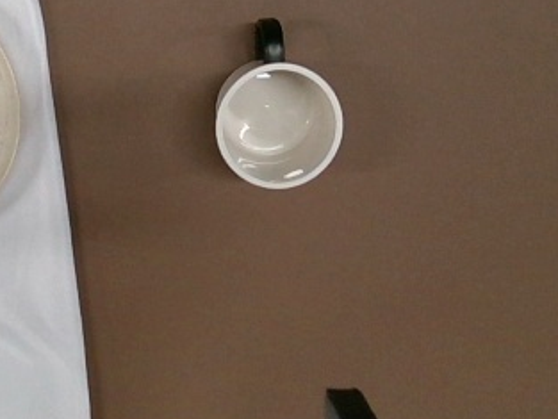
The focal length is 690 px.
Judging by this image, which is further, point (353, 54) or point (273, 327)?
point (273, 327)

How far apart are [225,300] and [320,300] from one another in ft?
0.288

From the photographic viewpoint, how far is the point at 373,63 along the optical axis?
601 mm

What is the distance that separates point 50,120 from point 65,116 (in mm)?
13

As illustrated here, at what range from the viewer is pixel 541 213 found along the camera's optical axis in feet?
2.175

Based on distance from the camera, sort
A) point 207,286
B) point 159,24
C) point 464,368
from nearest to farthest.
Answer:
point 159,24 < point 207,286 < point 464,368

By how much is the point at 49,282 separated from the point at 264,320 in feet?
0.670

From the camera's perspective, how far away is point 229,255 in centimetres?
64.0

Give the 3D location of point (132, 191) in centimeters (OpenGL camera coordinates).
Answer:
(-13.1, 1.6, -60.9)

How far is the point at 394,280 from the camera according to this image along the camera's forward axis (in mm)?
667

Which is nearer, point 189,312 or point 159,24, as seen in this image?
point 159,24

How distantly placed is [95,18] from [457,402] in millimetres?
497

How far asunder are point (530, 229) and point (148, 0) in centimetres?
39.7

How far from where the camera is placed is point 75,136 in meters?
0.587

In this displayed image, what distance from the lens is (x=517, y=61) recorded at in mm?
616

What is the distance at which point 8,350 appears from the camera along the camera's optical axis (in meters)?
0.636

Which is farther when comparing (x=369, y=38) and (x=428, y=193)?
(x=428, y=193)

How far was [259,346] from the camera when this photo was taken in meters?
0.672

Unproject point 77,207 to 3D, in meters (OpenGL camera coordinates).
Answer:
(-0.182, 0.001, -0.607)

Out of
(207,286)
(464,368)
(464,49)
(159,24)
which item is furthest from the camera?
(464,368)

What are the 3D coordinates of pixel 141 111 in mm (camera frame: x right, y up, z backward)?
(-120, 85, -588)

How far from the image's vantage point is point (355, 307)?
0.671 metres

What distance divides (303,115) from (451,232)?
0.178 metres
